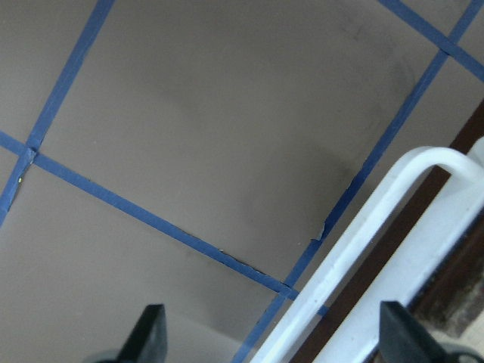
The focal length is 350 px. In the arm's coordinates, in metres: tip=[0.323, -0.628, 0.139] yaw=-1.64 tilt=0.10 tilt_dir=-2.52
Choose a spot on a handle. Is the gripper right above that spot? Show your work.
Handle: at (362, 241)
Going straight down, the gripper lands at: (247, 222)
Offset right in the image ≈ 0.041 m
Offset up in the image ≈ 0.032 m (as if seen from straight overhead; perspective puts the point's pixel below the landing spot)
Image right, in the arm's axes = (cos(yaw), sin(yaw)) = (cos(-1.64), sin(-1.64)) = (-0.069, -0.998)
Image up, in the arm's axes = (-sin(yaw), cos(yaw)) = (0.998, -0.069)
Move = offset right * image right + offset up * image up = 0.041 * (-0.069, -0.998) + 0.032 * (0.998, -0.069) = (0.029, -0.043) m
Target = tip + move = (0.323, -0.628) + (0.029, -0.043) = (0.352, -0.671) m
Distance to move = sqrt(0.029^2 + (-0.043)^2) = 0.052 m
Lined up (within 0.02 m)? 0.052 >= 0.02, so no
